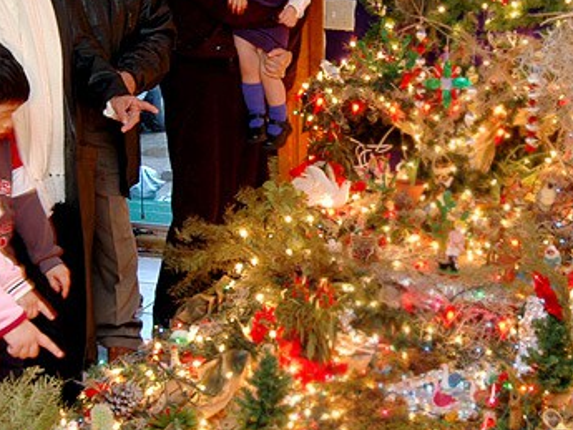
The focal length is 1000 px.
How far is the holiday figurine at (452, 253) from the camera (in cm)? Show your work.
Endpoints: (459, 228), (446, 272)
Physical span ≈ 12.6 cm
Span in pixels = √((459 - 446)² + (272 - 228)²) = 46 px
Depth = focal length · physical span / span in pixels = 1000 · 12.6 / 46 = 273.9 cm
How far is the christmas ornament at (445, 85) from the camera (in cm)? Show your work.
Endpoints: (443, 58), (471, 86)
Physical span ≈ 12.5 cm
Span in pixels = √((471 - 443)² + (86 - 58)²) = 40 px
Depth = focal length · physical span / span in pixels = 1000 · 12.5 / 40 = 312.5 cm
